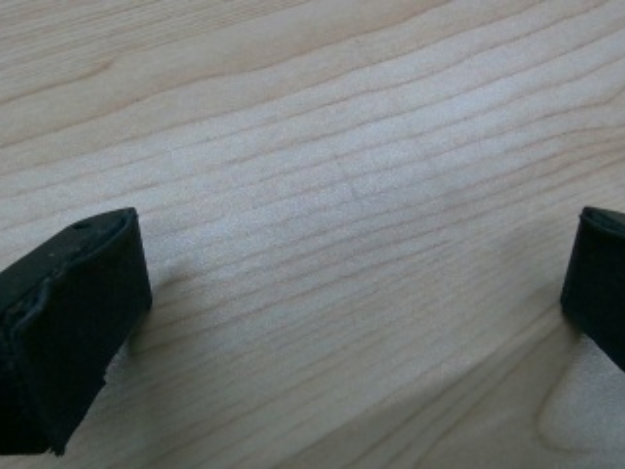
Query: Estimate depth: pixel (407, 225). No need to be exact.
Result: 10 centimetres.
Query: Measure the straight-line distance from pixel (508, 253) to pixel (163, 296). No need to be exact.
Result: 8 centimetres.
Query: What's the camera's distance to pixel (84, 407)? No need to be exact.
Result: 7 centimetres.
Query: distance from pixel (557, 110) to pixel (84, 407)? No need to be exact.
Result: 13 centimetres.
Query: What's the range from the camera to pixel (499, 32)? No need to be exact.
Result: 12 centimetres.
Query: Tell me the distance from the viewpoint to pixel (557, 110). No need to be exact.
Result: 11 centimetres.
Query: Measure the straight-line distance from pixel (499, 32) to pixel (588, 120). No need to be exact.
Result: 4 centimetres.
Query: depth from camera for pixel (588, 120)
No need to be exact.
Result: 11 centimetres.
